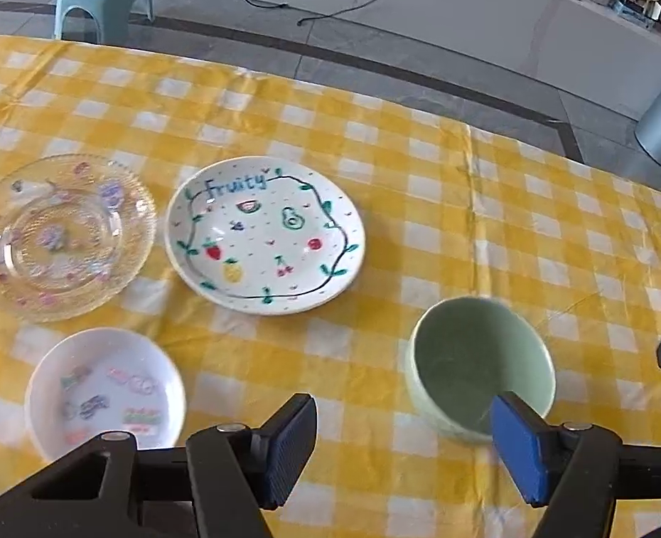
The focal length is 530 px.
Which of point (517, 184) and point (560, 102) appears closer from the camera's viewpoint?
point (517, 184)

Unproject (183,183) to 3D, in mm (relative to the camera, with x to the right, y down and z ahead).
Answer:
(-111, -63, 385)

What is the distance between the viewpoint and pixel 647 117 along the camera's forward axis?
1.42 metres

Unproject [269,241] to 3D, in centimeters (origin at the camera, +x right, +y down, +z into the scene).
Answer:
(-4.4, -2.0, 37.9)

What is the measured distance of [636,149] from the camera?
55.99 inches

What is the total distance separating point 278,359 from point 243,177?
6.01 inches

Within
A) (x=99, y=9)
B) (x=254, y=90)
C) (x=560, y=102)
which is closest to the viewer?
(x=254, y=90)

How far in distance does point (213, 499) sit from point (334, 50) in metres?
1.38

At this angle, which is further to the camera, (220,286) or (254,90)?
(254,90)

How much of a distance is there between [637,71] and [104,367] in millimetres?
1695

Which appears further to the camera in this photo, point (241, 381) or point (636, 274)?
point (636, 274)

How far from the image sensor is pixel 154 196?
39.3 centimetres

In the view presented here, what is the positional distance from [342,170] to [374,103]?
0.380 ft

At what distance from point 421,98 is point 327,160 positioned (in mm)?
910

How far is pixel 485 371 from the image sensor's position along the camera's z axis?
1.123 ft

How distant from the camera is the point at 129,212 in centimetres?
36.9

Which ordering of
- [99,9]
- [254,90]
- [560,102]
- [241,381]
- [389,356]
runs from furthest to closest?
[560,102] → [99,9] → [254,90] → [389,356] → [241,381]

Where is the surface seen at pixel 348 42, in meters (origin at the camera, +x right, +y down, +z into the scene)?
(0.036, -0.618, 1.361)

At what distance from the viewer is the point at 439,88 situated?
4.333 feet

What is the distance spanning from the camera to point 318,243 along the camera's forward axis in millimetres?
389

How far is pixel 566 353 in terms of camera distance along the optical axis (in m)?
0.38

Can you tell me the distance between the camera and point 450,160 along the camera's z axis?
1.620ft

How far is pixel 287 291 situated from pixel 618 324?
0.29 meters
